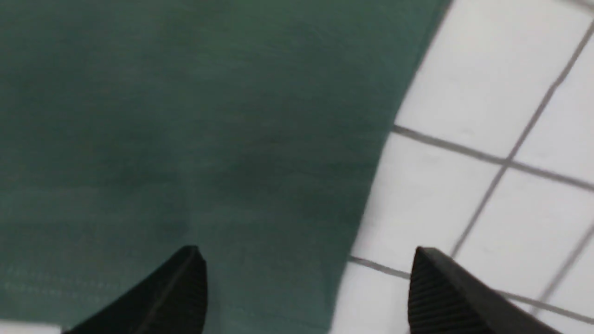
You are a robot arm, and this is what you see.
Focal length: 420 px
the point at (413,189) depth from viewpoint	15.3 centimetres.
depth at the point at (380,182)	15.1 centimetres.
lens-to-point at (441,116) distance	14.2 centimetres.
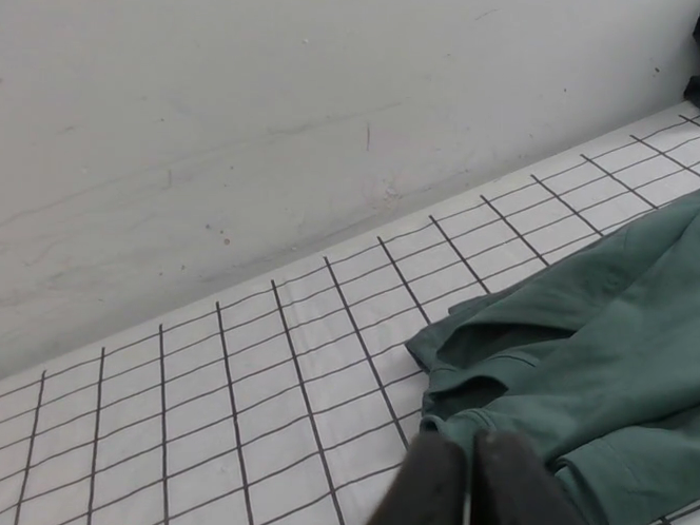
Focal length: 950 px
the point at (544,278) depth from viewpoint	56.5 centimetres.
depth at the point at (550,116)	83.2 centimetres.
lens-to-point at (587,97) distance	83.2 centimetres.
